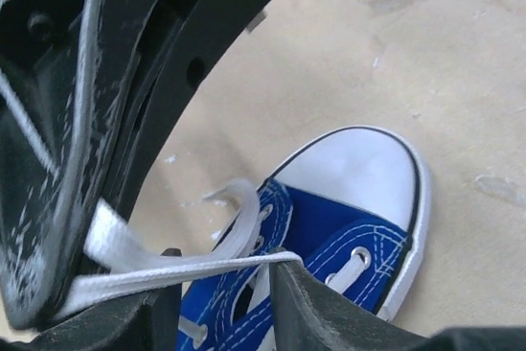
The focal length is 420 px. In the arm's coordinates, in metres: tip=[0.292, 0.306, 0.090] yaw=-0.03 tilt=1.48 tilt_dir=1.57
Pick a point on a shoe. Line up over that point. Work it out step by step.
Shoe: pixel (366, 183)
Where the gripper would land: (224, 254)
Gap right in the image: about 0.058 m
Gap up in the image: about 0.061 m
Image right, in the arm's axes = (cos(yaw), sin(yaw)) = (cos(-0.03), sin(-0.03)) = (1.000, -0.030)
Image up, in the arm's axes = (-sin(yaw), cos(yaw)) = (0.030, 1.000)
Move = gap right * image right + gap up * image up = 0.058 * (1.000, -0.030) + 0.061 * (0.030, 1.000) = (0.060, 0.059) m
New position = tip + move = (0.292, 0.306) + (0.060, 0.059) = (0.352, 0.365) m
Length of the move = sqrt(0.060^2 + 0.059^2) = 0.084 m
Already lined up (within 0.02 m)? 0.084 >= 0.02, so no
